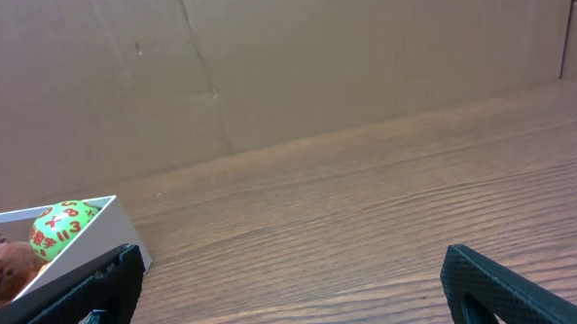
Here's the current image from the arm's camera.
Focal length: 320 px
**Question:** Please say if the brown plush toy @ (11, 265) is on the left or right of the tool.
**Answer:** left

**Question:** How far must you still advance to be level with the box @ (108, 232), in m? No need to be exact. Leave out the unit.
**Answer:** 0.20

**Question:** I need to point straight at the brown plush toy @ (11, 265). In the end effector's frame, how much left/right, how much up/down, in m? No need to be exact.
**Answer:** 0.28 left and 0.17 down

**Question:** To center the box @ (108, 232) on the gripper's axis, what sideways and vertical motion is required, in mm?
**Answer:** 194 left and 151 down

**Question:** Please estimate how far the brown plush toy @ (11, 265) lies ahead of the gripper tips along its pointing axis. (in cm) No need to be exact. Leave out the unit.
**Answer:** 16

